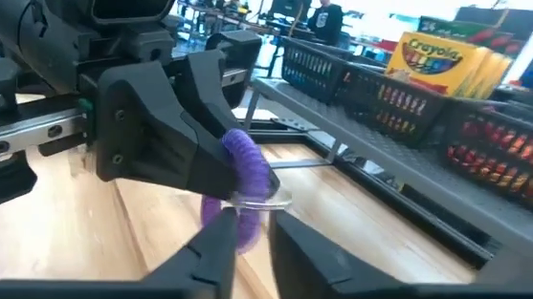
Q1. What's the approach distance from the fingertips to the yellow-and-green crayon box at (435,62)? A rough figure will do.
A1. 22 cm.

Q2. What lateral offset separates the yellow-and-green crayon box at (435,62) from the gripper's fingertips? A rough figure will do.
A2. 19 cm right.

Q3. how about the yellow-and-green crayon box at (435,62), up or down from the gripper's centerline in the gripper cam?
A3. Up.

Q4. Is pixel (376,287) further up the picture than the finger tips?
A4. No.

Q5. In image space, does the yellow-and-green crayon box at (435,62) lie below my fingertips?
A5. No.

